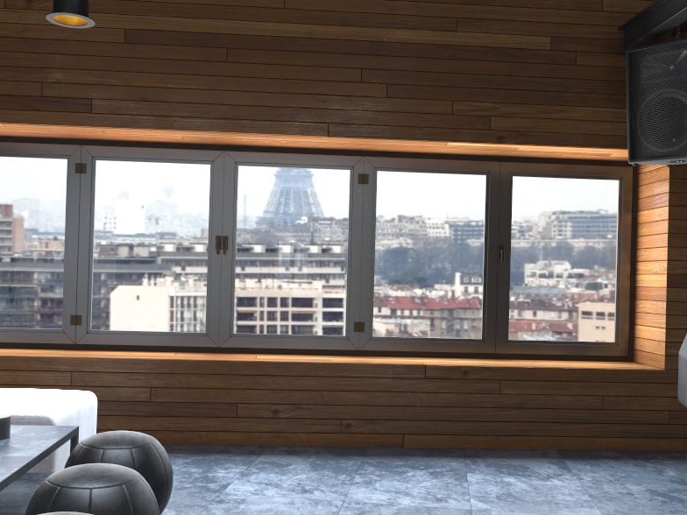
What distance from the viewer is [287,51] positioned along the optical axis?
194 inches

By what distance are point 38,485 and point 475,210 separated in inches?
137

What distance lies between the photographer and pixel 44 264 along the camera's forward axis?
17.2 feet

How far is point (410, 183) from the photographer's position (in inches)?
214

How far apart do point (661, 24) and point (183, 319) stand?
3.49 metres

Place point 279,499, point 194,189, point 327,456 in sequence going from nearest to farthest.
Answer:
point 279,499 → point 327,456 → point 194,189

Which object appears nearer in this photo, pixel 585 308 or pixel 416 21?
pixel 416 21

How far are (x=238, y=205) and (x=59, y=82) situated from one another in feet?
4.49

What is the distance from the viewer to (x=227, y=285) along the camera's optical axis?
209 inches

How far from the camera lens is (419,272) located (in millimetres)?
5426

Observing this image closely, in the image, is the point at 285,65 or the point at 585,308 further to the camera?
the point at 585,308

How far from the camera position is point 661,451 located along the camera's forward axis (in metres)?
5.03

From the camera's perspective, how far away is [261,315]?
533cm

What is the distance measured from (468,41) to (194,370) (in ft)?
8.91

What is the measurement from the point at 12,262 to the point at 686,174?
4505mm

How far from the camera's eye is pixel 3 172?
5232 mm

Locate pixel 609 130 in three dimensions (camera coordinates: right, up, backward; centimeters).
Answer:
(172, 82, -507)

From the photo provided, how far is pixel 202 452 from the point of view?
4.62 m

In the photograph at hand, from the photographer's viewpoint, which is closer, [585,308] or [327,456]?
[327,456]

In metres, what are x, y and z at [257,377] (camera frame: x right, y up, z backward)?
(-0.54, -0.75, -4.85)

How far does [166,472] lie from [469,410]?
2573 mm

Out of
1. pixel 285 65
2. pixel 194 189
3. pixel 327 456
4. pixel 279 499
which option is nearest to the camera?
pixel 279 499

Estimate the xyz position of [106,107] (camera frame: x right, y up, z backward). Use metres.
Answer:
(-1.47, 0.93, -4.83)
